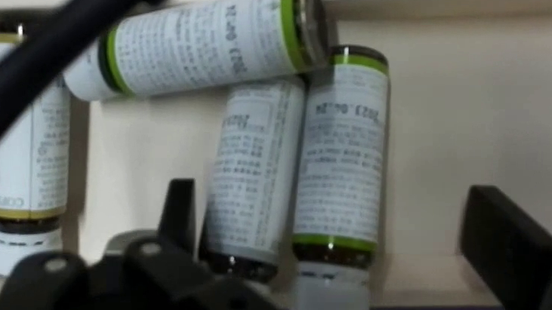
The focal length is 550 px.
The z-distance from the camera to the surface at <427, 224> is 19.5 centimeters.
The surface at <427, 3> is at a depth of 17.3 centimeters.
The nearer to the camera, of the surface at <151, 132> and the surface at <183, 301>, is the surface at <183, 301>.
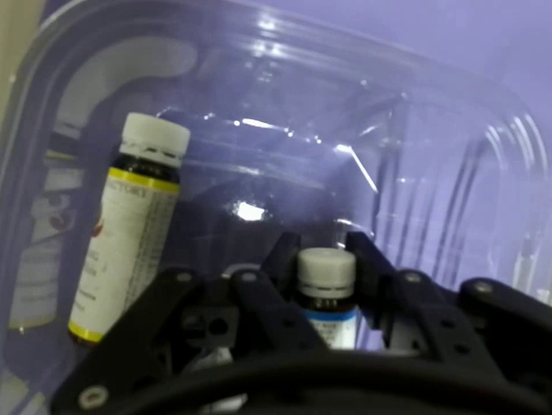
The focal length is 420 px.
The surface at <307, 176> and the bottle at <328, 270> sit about 5.1 centimeters from each other.
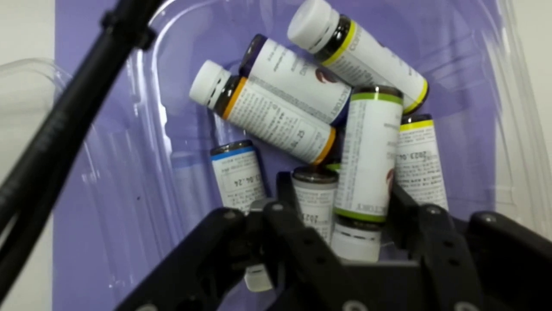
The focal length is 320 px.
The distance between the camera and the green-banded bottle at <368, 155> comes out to 13.8 centimeters.
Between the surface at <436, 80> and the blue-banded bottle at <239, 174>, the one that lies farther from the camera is the surface at <436, 80>.
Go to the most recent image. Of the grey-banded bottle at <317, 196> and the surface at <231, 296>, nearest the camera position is the grey-banded bottle at <317, 196>.
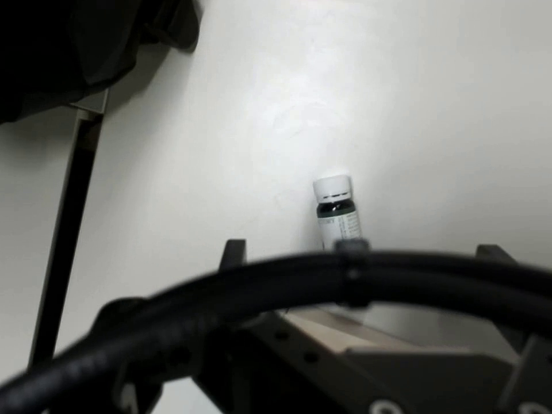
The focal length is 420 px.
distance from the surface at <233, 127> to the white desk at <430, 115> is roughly 12.5 centimeters
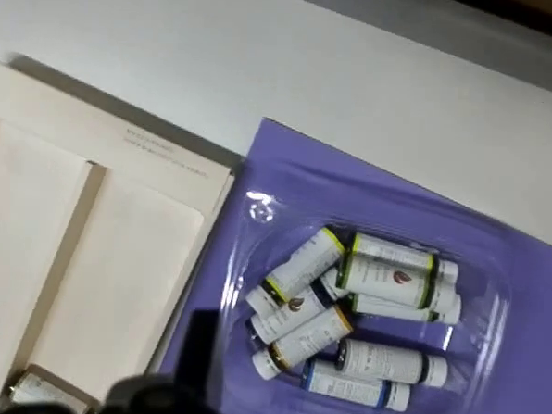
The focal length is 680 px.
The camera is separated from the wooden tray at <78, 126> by 47.1 centimeters.
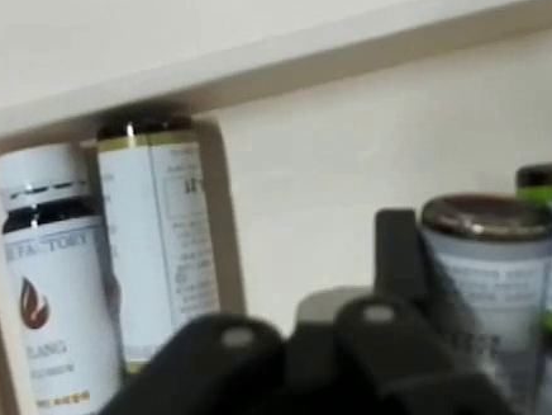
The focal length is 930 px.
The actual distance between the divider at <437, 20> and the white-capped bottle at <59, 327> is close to 11.4 centimeters.
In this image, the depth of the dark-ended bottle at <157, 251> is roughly 22.0 centimeters.
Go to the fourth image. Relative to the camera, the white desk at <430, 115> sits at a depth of 25.8 centimeters.
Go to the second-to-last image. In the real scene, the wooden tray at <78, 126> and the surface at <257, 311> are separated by 17.6 centimeters, point to point.
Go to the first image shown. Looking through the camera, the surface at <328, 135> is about 16.6 centimeters away.
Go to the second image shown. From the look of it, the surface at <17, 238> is 14.4 centimeters from the camera.
